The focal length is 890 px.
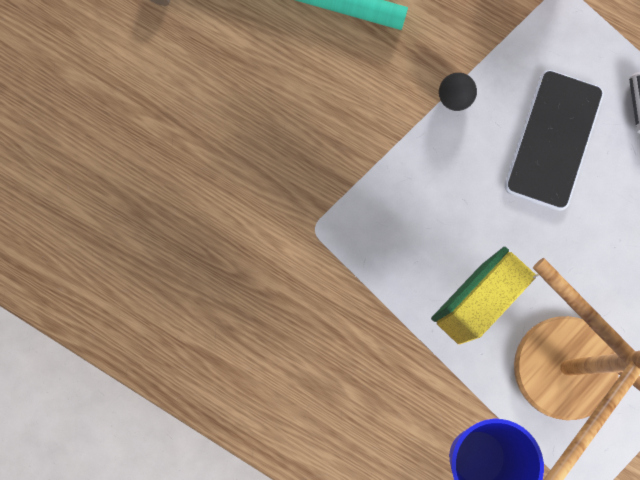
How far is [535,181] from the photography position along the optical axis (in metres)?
0.93

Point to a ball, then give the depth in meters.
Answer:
(457, 91), 0.911 meters

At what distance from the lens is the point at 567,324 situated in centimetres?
89.6

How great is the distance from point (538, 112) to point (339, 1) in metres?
0.24

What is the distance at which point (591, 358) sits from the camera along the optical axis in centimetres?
79.4

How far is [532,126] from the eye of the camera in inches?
36.86

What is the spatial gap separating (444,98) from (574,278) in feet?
0.75

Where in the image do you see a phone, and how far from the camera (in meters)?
[554, 140], 0.934 meters

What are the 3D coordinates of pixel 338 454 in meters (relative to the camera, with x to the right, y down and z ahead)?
(0.018, 0.214, 0.889)

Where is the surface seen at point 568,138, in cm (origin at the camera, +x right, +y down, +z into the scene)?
(26.1, -10.6, 93.4)

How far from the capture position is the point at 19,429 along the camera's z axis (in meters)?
1.78

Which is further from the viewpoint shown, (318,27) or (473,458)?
(318,27)

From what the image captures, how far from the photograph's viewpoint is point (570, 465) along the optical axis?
628mm

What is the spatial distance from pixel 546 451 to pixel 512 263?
25.5cm

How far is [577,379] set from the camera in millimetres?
886

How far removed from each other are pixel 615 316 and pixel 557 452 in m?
0.15

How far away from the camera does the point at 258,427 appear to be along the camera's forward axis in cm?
89.4

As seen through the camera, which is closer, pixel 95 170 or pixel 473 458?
pixel 473 458

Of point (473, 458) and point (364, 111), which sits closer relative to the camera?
point (473, 458)
